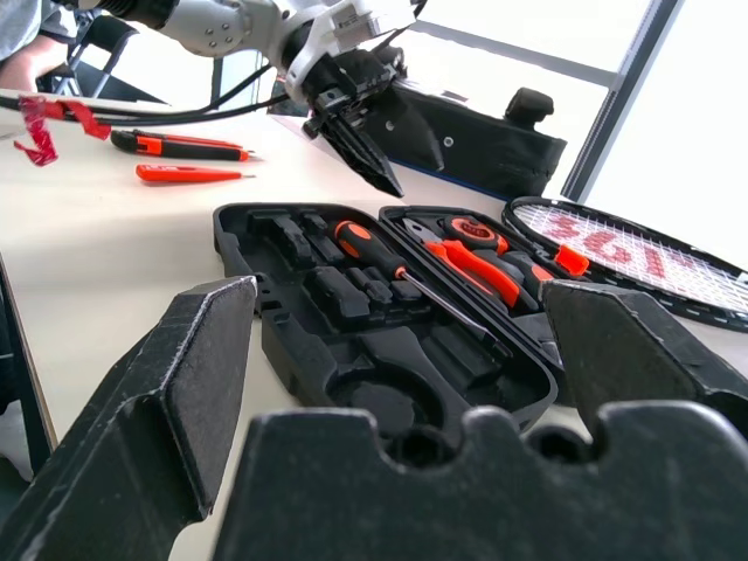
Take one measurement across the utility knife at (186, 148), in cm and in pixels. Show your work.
Real size ≈ 14.6 cm
Edges: (110, 138), (252, 157)
Size in pixels = √((252 - 110)² + (157 - 138)²) = 143 px
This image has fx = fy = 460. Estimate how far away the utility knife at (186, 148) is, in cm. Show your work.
Distance from the camera = focal length · real size / size in pixels = 460 · 14.6 / 143 = 47.0 cm
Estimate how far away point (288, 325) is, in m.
0.245
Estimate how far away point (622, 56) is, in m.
0.719
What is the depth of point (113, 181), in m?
0.399
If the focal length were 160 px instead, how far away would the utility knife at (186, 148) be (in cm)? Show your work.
Distance from the camera = focal length · real size / size in pixels = 160 · 14.6 / 143 = 16.3 cm
